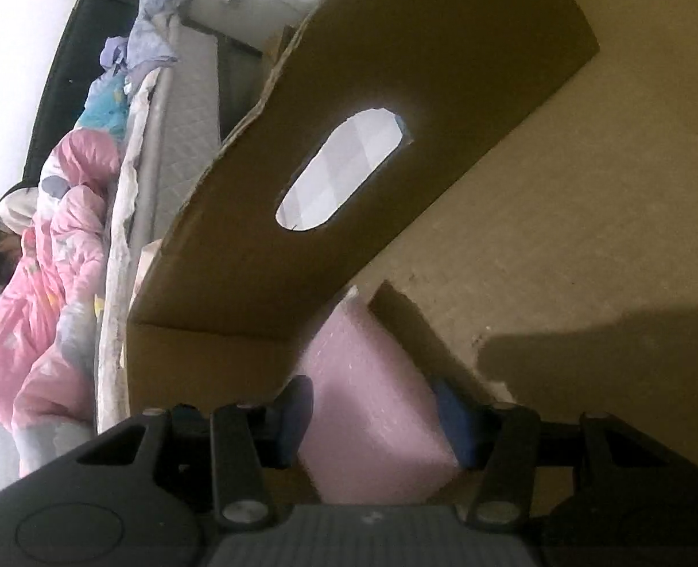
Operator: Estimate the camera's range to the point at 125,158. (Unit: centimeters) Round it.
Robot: 81 cm
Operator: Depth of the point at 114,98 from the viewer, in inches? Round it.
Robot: 45 in
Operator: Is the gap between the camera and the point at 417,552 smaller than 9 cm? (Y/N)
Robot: Y
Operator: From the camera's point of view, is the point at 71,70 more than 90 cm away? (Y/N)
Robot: Y
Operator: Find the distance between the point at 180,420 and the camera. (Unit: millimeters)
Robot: 87 mm
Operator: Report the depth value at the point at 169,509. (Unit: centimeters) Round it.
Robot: 5 cm
